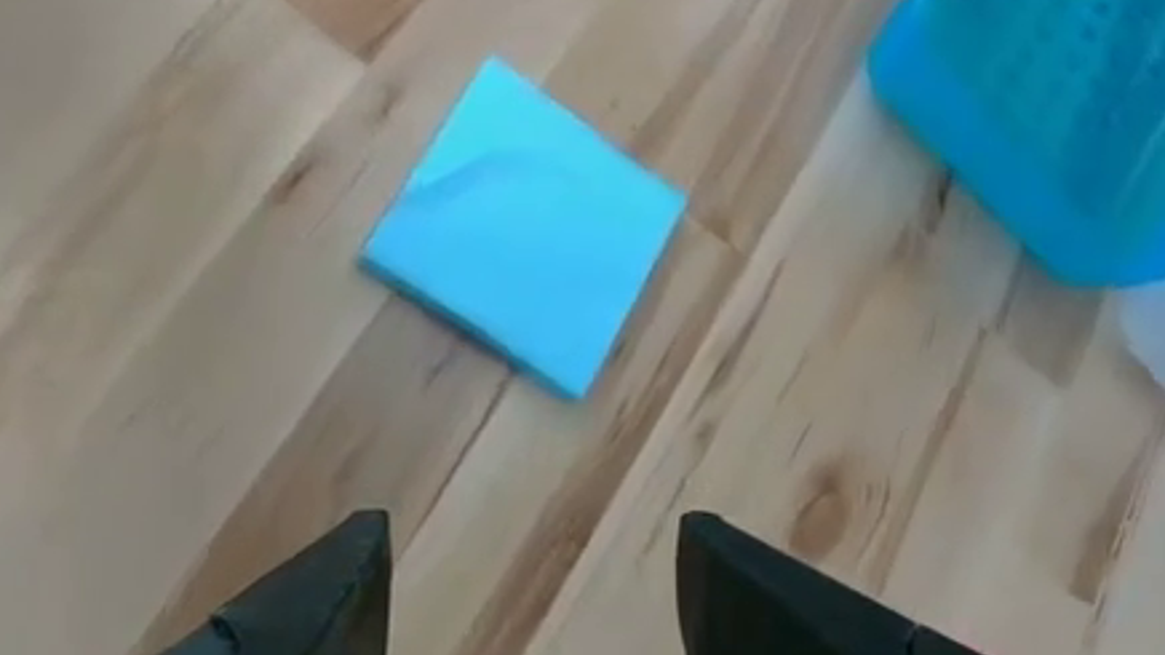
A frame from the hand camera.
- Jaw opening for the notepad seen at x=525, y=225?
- 3.0 inches
